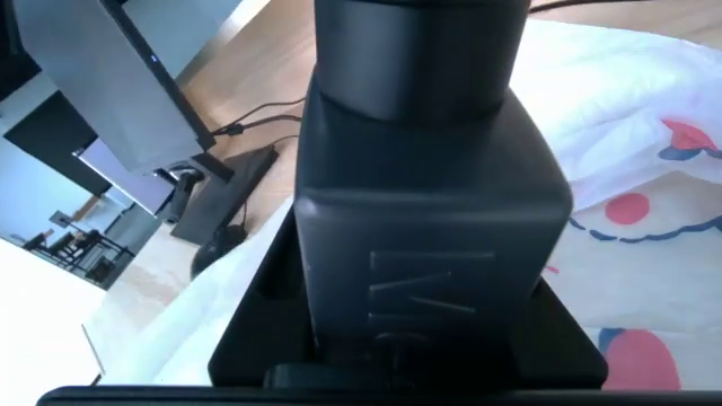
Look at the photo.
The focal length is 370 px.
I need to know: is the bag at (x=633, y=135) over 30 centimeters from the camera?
No

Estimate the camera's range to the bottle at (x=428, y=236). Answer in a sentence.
The depth at the bottle at (x=428, y=236) is 5.2 centimeters.

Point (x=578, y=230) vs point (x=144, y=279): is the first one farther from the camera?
No

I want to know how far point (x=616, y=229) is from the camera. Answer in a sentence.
The camera is separated from point (x=616, y=229) by 15.5 centimeters.

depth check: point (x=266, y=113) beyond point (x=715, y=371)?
Yes

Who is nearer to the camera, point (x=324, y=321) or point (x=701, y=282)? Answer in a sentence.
Between point (x=324, y=321) and point (x=701, y=282), the one more in the foreground is point (x=324, y=321).

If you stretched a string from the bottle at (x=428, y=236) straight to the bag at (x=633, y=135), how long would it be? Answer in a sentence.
The bottle at (x=428, y=236) and the bag at (x=633, y=135) sit about 14.3 centimeters from each other.

